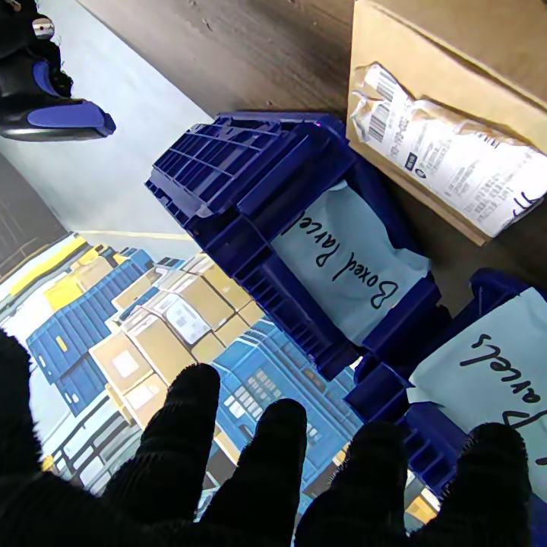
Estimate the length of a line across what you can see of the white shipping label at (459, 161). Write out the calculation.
Physical size ≈ 9.3 cm
Edges: (361, 104), (534, 205)
Apparent size = √((534 − 361)² + (205 − 104)²) = 200 px
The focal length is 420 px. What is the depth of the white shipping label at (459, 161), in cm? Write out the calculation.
Depth = focal length × physical size ÷ apparent size = 420 × 9.3 ÷ 200 = 19.5 cm
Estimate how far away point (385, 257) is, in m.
0.359
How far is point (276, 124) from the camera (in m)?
0.330
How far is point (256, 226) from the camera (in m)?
0.301
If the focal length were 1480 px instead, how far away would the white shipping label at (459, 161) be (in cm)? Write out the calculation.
Depth = focal length × physical size ÷ apparent size = 1480 × 9.3 ÷ 200 = 68.8 cm
